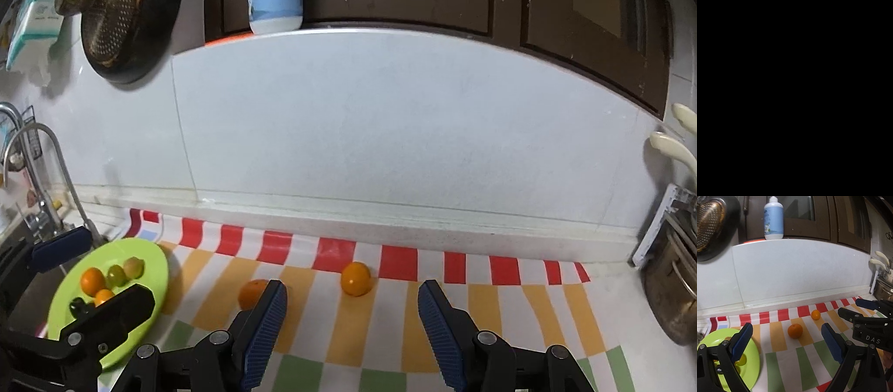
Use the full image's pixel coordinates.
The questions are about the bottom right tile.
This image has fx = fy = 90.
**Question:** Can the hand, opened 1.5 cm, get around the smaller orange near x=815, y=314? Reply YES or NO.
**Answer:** NO.

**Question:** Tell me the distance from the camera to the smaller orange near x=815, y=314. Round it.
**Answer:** ~29 cm.

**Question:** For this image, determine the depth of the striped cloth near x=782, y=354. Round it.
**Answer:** ~20 cm.

